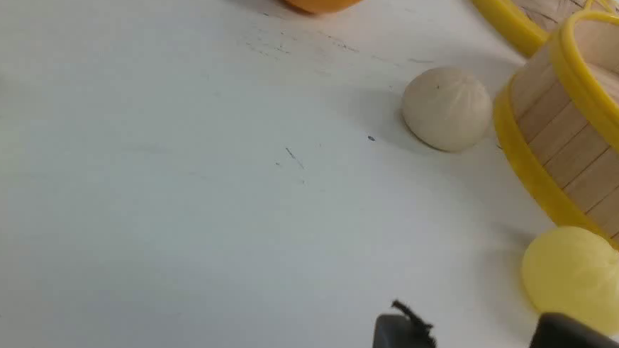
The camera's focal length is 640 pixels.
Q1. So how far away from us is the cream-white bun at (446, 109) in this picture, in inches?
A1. The depth is 13.9 in.

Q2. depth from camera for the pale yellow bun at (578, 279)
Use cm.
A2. It's 29.1 cm away.

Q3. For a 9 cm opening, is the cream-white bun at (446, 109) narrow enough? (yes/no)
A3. yes

